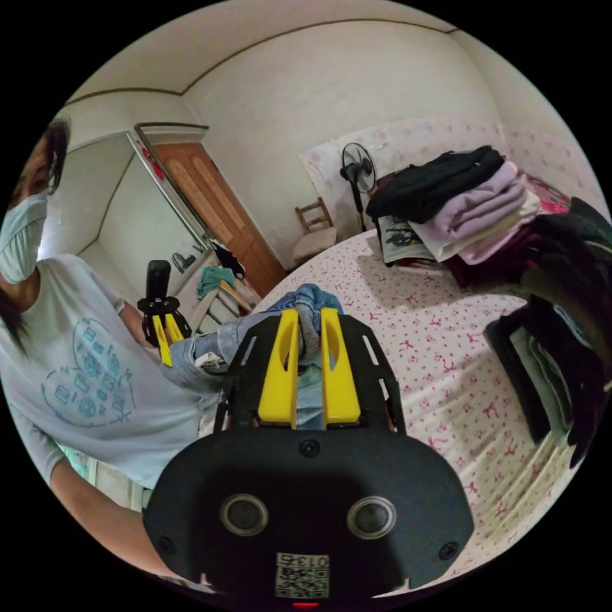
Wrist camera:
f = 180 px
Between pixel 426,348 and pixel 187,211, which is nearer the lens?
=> pixel 426,348
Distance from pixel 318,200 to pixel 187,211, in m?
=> 1.417 metres
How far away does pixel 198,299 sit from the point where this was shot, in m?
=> 1.046 metres
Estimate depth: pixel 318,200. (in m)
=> 1.845 metres
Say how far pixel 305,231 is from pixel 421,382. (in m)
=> 2.174 metres
